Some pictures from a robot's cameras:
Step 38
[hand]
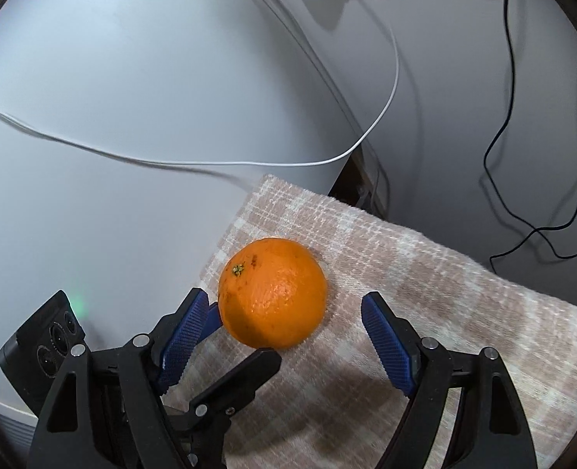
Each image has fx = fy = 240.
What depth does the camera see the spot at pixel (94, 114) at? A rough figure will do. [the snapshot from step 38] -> 12 centimeters
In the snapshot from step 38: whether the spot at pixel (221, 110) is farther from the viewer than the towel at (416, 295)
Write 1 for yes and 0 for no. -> 1
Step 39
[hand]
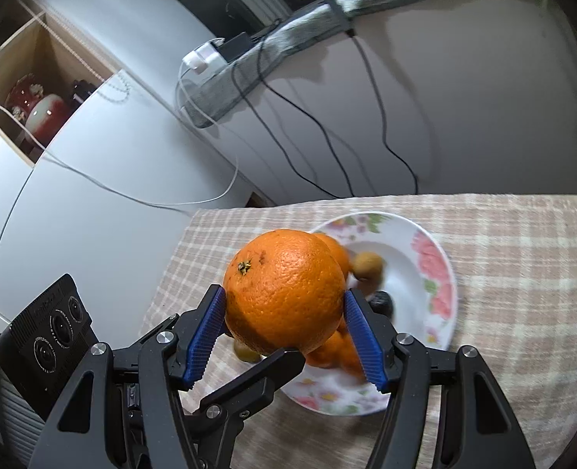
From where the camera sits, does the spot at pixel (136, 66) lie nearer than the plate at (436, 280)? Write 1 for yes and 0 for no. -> 0
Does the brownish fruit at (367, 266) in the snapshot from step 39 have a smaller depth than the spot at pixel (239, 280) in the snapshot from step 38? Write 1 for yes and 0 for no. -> 0
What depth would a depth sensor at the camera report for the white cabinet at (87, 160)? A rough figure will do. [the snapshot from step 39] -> 34 centimeters
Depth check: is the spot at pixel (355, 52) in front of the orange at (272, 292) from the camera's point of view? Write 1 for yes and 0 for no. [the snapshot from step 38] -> 0
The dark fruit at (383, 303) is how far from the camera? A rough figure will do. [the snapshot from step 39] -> 17 centimeters
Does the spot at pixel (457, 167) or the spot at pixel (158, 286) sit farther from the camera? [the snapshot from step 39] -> the spot at pixel (158, 286)
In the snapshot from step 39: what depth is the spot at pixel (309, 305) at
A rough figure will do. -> 10 centimeters
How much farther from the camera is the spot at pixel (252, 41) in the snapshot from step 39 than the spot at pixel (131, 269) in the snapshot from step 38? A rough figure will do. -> 15 centimeters
